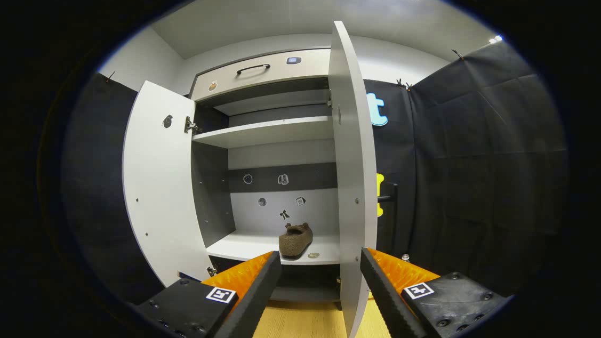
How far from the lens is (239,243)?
58.6cm

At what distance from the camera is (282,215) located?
2.454 feet

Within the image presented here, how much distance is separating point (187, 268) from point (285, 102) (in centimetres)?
77.6

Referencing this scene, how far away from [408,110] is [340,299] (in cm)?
134.7

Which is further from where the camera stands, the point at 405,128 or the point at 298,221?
the point at 405,128

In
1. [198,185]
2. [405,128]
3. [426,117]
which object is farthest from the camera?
[405,128]

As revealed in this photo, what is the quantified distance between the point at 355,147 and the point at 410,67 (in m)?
1.681

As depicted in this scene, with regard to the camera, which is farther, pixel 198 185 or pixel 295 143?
pixel 295 143

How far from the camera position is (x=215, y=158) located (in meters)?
0.668

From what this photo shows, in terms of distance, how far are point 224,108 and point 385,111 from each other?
101.3 centimetres

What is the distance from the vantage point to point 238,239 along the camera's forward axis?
63.1 cm

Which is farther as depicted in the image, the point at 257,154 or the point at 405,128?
the point at 405,128

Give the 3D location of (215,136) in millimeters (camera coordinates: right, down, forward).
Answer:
(-291, -126, 525)

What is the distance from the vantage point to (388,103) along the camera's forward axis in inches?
40.91

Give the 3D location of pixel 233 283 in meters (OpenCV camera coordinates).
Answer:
(-0.045, 0.082, 0.080)

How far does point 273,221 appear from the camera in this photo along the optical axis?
2.465ft

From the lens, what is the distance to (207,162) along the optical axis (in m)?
0.607

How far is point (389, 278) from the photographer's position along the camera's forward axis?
0.245ft

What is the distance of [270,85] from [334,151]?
414mm

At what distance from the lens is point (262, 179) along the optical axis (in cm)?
76.6

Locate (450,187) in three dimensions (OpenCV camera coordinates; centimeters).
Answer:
(82.5, 10.8, 66.9)

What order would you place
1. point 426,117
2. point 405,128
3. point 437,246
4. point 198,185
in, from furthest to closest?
point 405,128
point 426,117
point 437,246
point 198,185

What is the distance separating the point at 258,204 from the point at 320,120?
51.7 centimetres
